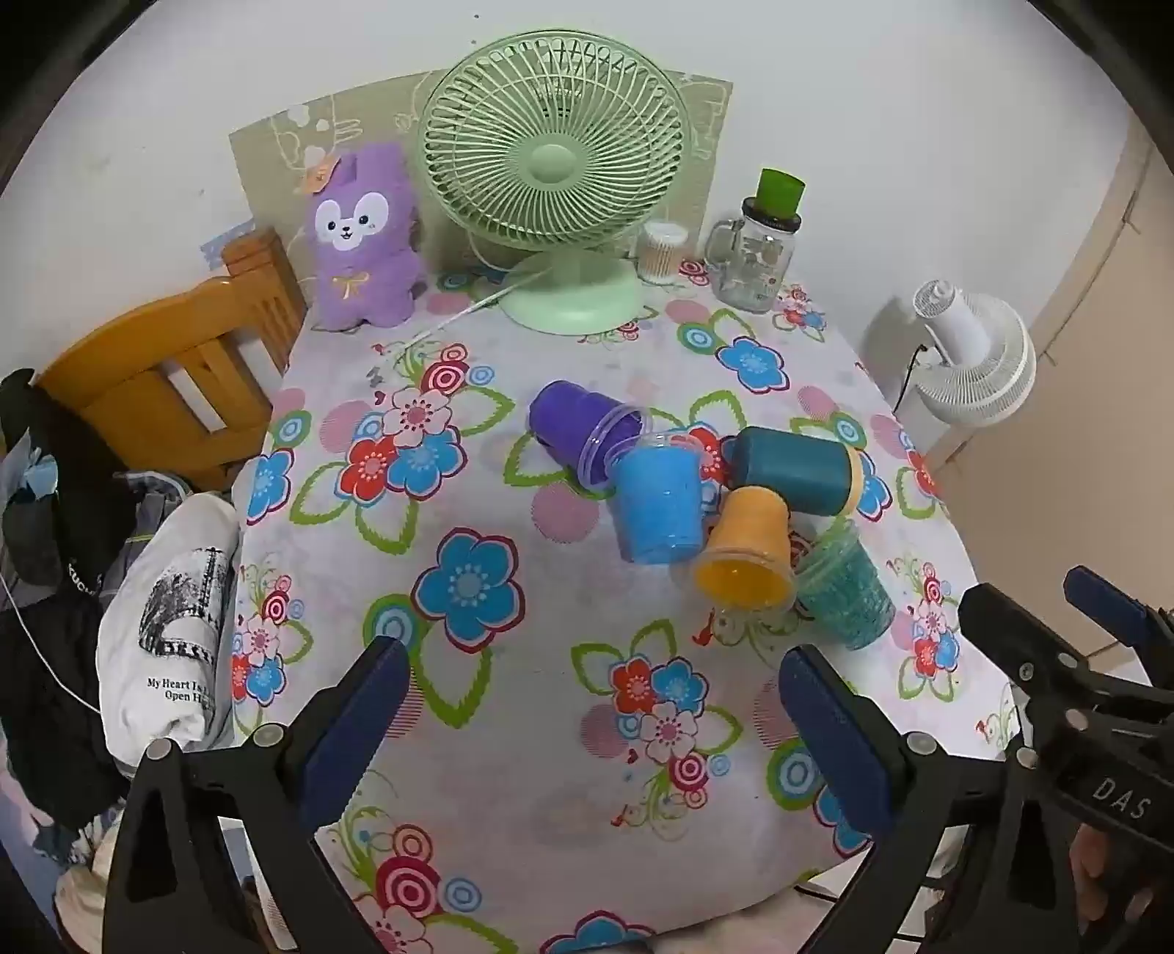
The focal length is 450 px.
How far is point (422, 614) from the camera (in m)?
0.311
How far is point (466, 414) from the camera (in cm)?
40.4
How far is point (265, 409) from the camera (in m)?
0.590
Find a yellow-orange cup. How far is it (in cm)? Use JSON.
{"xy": [756, 521], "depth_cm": 29.6}
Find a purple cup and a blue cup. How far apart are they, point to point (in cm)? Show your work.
Purple cup: at (577, 422), depth ≈ 33.1 cm
Blue cup: at (654, 472), depth ≈ 31.1 cm
Offset across the image ≈ 6.7 cm
Depth offset = 33.1 − 31.1 = 2.0 cm
Total distance = √(offset across the image² + depth offset²) = √(6.7² + 2.0²) = 7.0 cm
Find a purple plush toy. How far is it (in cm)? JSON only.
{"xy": [360, 220], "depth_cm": 35.9}
